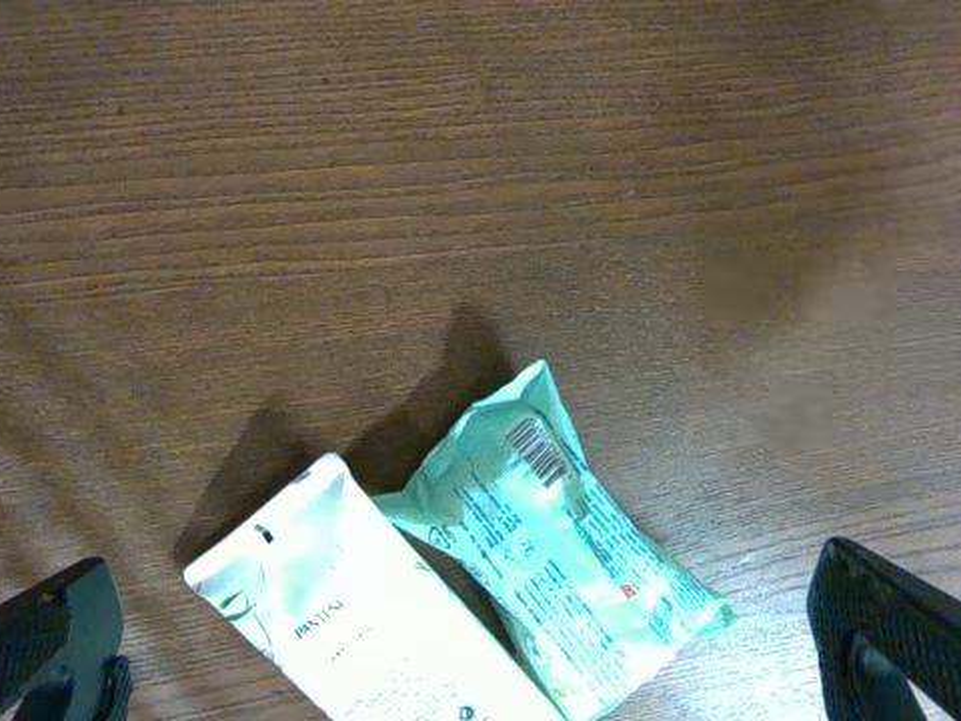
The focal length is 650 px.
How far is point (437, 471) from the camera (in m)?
0.227
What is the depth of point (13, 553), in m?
0.226
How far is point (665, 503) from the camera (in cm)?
26.1
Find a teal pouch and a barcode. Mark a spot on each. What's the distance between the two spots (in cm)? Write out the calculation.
Teal pouch: at (503, 501), depth ~ 21.5 cm
Barcode: at (531, 441), depth ~ 22.0 cm
Offset in the image plane ~ 2.2 cm
Depth offset = 22.0 - 21.5 = 0.5 cm
Distance = sqrt(offset in the image plane**2 + depth offset**2) = sqrt(2.2**2 + 0.5**2) = 2.3 cm
